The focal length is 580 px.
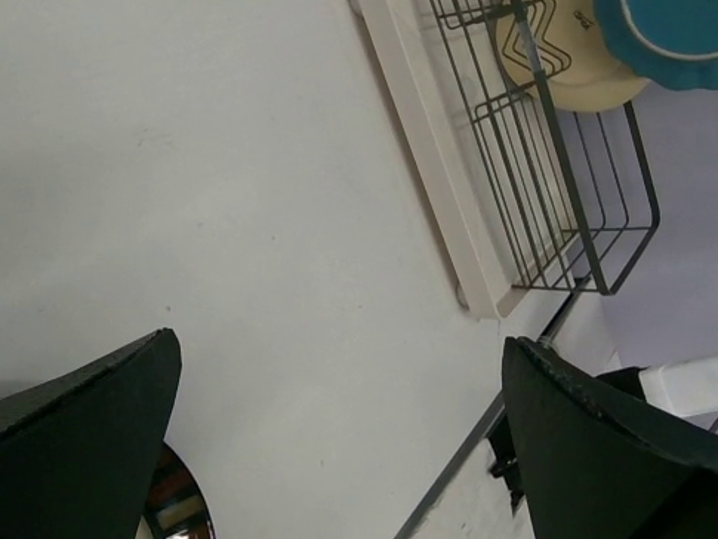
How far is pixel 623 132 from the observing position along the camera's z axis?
76.9 cm

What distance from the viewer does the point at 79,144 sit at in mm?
350

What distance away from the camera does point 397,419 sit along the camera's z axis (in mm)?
533

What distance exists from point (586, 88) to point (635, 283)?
1.138 ft

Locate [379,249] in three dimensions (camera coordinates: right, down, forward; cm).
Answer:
(2.0, -1.9, 54.5)

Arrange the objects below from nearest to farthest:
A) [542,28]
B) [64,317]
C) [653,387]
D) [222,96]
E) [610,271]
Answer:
1. [64,317]
2. [222,96]
3. [653,387]
4. [542,28]
5. [610,271]

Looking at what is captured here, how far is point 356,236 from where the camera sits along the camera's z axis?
20.57 inches

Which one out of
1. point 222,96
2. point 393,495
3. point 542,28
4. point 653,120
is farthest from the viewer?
point 653,120

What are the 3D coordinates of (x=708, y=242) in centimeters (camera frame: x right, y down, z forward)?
(47.4, -3.7, 77.6)

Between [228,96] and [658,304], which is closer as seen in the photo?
[228,96]

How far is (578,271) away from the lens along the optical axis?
850 mm

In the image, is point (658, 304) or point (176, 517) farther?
point (658, 304)

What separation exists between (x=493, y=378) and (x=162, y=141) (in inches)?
17.75

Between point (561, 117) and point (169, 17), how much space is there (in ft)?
1.89

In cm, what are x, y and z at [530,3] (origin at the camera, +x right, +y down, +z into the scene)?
(19.0, -29.3, 63.7)

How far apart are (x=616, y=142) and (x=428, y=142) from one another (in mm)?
361

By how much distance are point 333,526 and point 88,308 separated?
0.850ft

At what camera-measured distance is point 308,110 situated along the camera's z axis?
0.50 meters

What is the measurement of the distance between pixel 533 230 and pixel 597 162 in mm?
183

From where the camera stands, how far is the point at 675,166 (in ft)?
2.49

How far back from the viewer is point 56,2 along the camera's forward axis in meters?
0.35

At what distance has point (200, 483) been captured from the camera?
380 mm

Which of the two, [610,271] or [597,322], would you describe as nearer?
[610,271]
